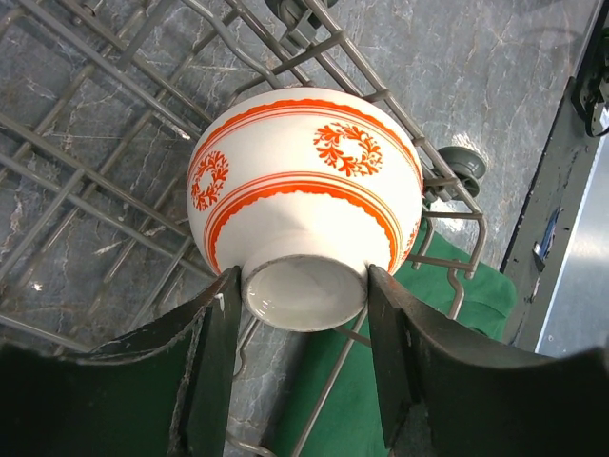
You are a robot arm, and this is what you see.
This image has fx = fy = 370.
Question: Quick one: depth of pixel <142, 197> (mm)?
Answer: Close to 188 mm.

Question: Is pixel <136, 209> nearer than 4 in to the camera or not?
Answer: no

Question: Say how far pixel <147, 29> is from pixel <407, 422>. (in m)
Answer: They're about 0.166 m apart.

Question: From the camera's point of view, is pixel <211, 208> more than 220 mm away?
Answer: no

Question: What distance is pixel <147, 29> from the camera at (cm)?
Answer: Pixel <147, 29> sits about 14.8 cm away.

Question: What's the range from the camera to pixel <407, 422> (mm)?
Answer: Somewhere near 89 mm.

